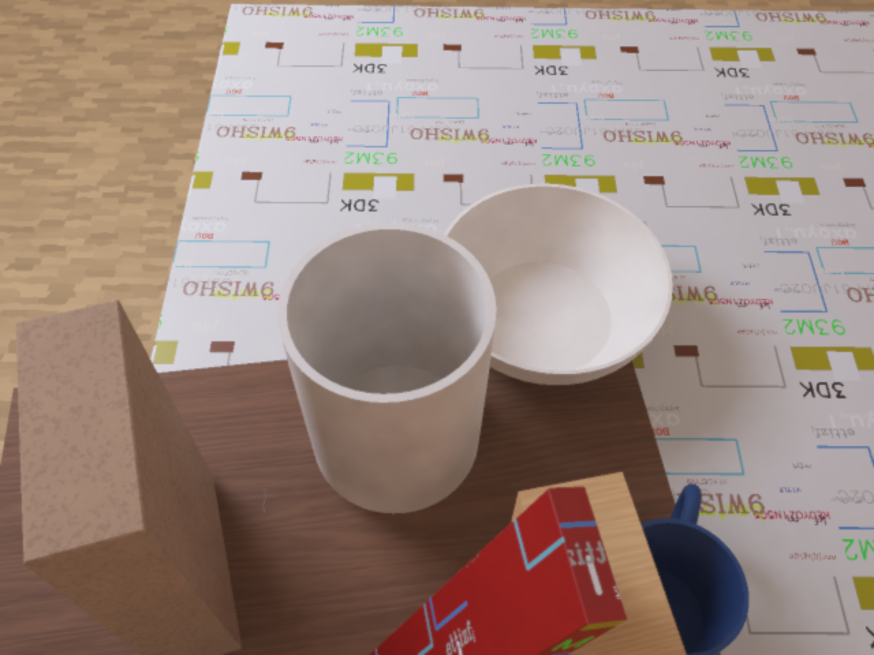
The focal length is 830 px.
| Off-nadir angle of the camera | 33 degrees |
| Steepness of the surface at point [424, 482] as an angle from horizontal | 89 degrees |
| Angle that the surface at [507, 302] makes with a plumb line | 90 degrees |
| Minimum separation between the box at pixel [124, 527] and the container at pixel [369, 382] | 69 mm |
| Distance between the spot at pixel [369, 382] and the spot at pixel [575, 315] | 168 mm |
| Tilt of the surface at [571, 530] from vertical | 69 degrees |
